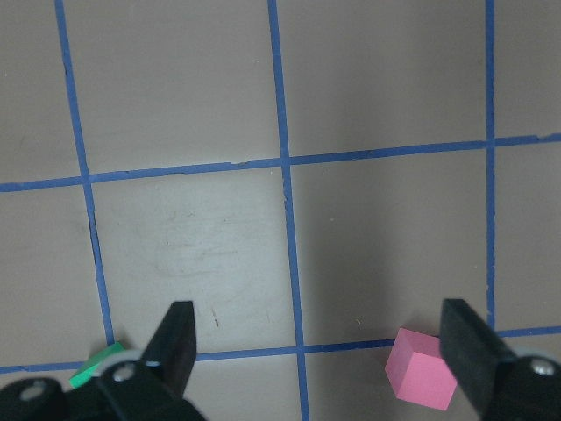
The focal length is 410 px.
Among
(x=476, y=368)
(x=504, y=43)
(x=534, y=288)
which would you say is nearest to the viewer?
(x=476, y=368)

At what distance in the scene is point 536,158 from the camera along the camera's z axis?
0.477 metres

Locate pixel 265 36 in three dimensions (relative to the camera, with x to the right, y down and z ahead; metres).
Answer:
(-0.025, -0.194, 0.460)

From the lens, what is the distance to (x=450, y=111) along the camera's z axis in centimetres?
47.0

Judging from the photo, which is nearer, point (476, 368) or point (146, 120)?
point (476, 368)

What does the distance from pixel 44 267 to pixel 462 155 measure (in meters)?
0.523

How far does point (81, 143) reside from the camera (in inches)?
18.92

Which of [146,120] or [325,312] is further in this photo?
[325,312]

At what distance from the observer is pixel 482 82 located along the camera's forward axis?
18.30 inches

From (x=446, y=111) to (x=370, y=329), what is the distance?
0.277 m

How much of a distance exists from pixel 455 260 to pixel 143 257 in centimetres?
38.0

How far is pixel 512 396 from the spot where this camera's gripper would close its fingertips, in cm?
8.2

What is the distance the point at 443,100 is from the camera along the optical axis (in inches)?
18.45

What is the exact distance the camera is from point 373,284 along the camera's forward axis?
503 millimetres

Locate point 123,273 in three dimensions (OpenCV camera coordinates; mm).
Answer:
(-203, 79, 505)

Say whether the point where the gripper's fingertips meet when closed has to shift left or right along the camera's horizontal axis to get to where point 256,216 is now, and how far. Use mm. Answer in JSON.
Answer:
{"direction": "left", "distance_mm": 49}

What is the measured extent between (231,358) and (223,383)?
0.037 metres

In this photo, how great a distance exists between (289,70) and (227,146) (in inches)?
4.39

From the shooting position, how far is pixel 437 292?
504 millimetres

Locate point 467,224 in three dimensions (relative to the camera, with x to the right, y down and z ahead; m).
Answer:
(0.215, 0.018, 0.490)

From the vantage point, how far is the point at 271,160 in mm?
482

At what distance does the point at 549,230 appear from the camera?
490mm

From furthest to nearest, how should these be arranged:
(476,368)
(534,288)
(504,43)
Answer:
(534,288)
(504,43)
(476,368)

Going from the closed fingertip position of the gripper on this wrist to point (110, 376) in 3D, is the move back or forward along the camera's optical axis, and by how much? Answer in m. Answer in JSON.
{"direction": "back", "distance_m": 0.063}

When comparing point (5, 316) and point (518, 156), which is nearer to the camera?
point (518, 156)

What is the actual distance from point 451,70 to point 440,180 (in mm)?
124

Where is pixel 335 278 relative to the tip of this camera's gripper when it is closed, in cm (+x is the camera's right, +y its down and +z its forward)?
(4.7, 4.6, 34.3)
